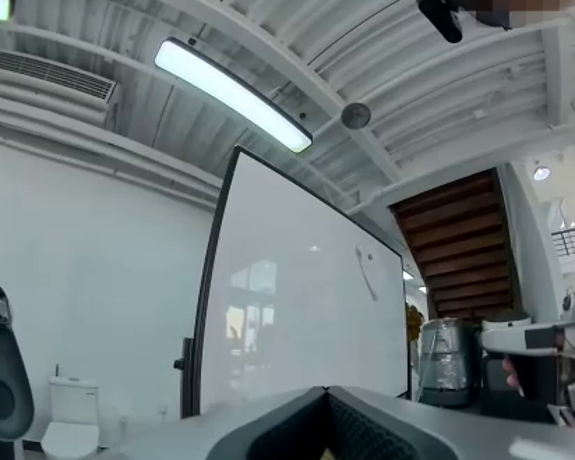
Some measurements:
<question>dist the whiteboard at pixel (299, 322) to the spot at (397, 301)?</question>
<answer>about 0.76 m</answer>
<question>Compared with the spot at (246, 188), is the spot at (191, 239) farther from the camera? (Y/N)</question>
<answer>Y</answer>
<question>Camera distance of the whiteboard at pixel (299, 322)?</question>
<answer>about 0.61 m</answer>
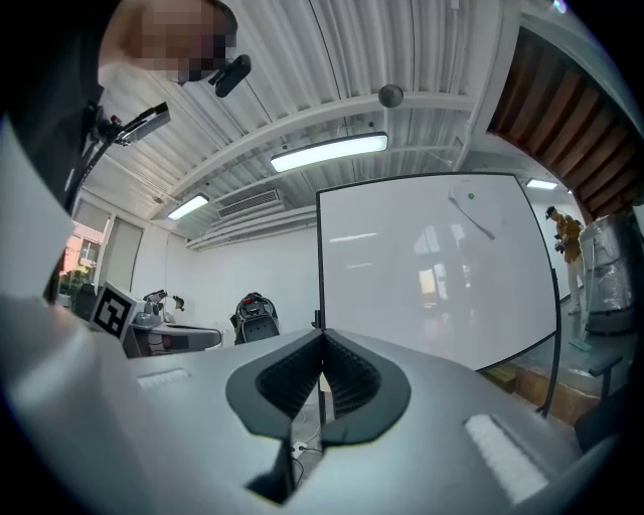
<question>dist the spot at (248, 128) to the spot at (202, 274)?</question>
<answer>about 3.54 m</answer>
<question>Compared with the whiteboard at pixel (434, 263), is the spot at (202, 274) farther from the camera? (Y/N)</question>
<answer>Y</answer>
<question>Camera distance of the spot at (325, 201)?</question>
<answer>about 0.72 m</answer>
